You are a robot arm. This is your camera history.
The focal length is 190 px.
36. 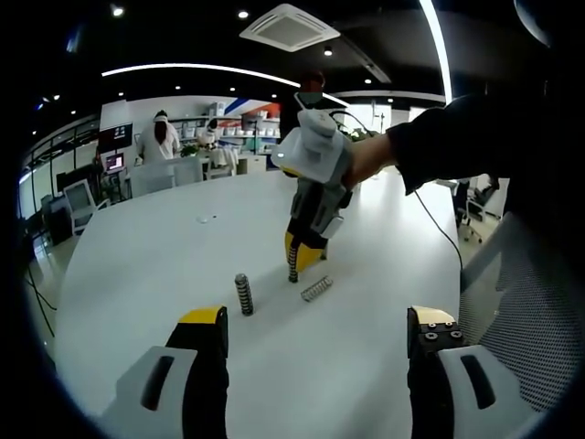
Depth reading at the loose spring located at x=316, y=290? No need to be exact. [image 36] 26 cm.
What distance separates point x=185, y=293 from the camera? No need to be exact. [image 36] 22 cm.
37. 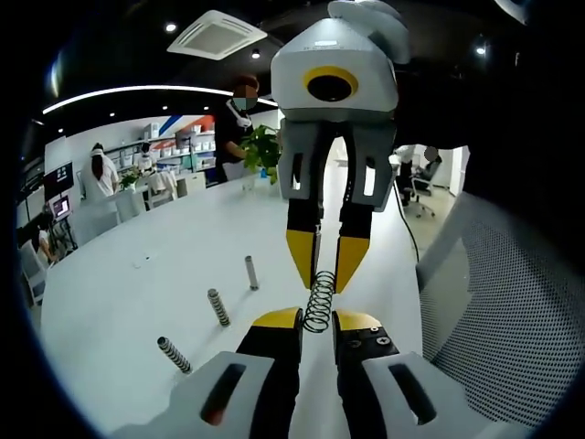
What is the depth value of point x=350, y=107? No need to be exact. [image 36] 433 cm.
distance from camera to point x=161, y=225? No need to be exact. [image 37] 56 cm.
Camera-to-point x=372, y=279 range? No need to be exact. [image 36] 29 cm.
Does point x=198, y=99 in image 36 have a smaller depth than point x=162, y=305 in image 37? No.
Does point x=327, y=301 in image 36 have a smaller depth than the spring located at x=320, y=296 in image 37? No.
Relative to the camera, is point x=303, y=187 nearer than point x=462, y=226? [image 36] Yes.
